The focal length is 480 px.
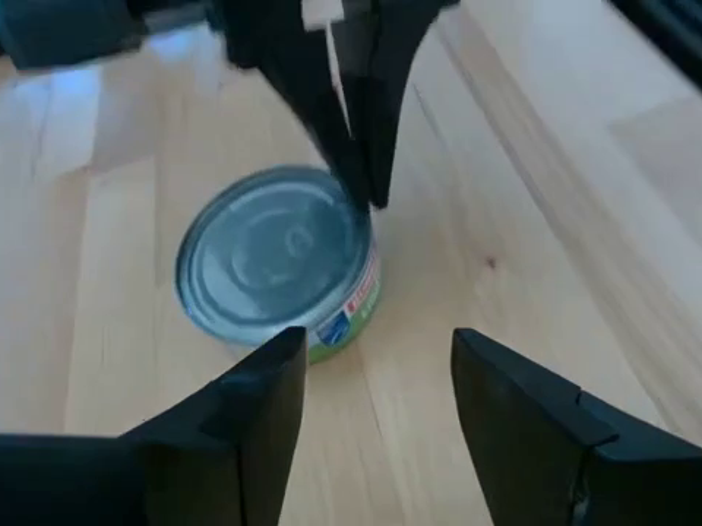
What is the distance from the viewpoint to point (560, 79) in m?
0.25

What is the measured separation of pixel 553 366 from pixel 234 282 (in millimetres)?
125

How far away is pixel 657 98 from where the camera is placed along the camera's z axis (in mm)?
227

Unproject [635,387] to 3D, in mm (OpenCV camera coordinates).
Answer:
(99, 44, 167)

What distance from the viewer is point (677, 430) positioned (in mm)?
157

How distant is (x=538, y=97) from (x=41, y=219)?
0.971 ft

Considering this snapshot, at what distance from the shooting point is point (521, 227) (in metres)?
0.21

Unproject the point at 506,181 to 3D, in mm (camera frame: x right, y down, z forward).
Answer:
(72, -37, 222)

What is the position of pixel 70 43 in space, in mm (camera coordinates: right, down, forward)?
(-73, -57, 121)

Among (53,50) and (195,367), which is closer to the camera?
(53,50)

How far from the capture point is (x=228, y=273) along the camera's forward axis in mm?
190

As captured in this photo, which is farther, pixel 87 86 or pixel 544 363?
pixel 87 86

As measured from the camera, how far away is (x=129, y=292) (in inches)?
9.45

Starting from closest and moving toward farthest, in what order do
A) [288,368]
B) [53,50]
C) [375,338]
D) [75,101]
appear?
1. [288,368]
2. [53,50]
3. [375,338]
4. [75,101]

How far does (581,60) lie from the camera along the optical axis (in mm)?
250

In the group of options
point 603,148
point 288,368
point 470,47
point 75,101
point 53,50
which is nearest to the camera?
point 288,368

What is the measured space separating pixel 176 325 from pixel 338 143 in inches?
4.75

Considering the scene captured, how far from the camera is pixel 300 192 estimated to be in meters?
0.20

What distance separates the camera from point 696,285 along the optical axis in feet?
0.59

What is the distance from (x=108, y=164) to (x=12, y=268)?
84 mm

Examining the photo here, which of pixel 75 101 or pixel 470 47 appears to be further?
pixel 75 101

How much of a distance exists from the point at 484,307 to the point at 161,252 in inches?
6.56

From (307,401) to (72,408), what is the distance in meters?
0.19
